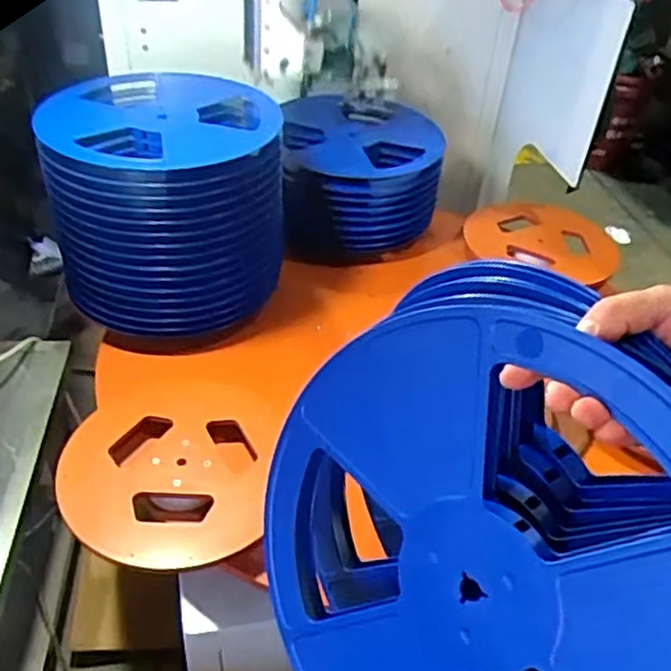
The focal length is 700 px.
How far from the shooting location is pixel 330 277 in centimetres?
118.3

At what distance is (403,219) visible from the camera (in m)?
1.196

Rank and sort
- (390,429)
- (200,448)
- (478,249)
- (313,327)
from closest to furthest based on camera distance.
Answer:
(390,429) → (200,448) → (313,327) → (478,249)

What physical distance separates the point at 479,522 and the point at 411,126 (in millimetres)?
989

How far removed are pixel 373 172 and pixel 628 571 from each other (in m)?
0.951

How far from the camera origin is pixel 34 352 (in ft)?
3.522

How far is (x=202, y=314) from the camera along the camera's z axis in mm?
1017

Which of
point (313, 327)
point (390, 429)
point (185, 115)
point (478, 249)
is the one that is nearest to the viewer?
point (390, 429)

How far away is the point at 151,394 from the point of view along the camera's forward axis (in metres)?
0.884

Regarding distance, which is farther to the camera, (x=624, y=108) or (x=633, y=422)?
(x=624, y=108)

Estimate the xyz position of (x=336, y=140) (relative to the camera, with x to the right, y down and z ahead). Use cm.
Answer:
(0.2, -33.9, 121.6)

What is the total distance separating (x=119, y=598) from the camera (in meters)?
1.176

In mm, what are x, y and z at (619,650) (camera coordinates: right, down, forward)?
(147, 163, 360)

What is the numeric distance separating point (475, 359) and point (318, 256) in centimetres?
79.7

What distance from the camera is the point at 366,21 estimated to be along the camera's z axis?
4.674 ft

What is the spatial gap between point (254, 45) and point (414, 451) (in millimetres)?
840

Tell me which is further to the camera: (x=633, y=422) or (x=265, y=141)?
(x=265, y=141)

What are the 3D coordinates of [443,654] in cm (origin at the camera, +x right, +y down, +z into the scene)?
(6.4, 19.1, 41.8)

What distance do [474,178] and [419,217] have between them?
0.540m

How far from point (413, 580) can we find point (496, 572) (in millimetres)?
60

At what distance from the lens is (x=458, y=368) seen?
409 millimetres

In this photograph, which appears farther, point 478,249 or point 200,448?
point 478,249

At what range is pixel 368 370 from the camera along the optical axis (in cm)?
44.0
